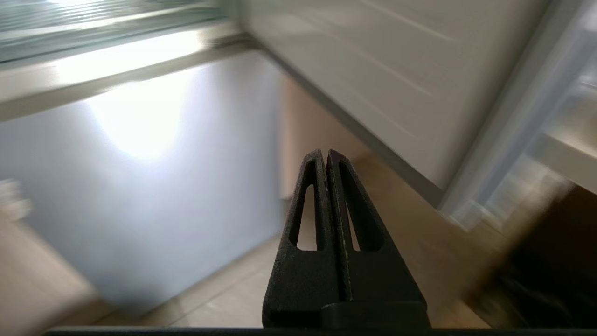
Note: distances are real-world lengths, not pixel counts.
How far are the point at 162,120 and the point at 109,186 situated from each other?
185 millimetres

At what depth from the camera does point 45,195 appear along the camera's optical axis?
1.906ft

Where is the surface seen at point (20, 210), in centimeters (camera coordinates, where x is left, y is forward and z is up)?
(52.7, 56.6, -8.0)

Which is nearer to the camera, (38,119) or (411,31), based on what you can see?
(411,31)

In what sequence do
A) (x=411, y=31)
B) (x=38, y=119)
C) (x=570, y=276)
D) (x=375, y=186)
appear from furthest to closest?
(x=375, y=186), (x=570, y=276), (x=38, y=119), (x=411, y=31)

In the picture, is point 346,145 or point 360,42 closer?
point 360,42

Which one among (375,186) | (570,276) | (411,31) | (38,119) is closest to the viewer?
(411,31)

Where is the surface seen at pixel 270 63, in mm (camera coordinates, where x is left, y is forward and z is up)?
(71, 725, 251)

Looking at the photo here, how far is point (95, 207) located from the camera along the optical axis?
65.8cm

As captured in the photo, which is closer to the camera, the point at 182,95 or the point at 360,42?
the point at 360,42

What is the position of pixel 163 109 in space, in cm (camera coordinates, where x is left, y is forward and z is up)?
(28.4, 62.5, 12.2)

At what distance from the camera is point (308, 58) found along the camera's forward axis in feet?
1.753

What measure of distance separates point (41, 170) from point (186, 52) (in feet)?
1.168

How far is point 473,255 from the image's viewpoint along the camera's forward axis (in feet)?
3.723

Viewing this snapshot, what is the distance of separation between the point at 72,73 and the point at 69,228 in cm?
33.2

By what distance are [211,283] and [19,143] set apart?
73.4 cm

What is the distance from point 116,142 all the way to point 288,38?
0.397 metres

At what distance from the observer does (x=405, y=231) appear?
1.214 meters

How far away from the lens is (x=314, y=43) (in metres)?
0.506

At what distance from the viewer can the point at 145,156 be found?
2.172 ft

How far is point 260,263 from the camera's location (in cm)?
111.9

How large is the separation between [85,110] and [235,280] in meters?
0.750

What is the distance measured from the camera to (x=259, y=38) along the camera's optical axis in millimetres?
646
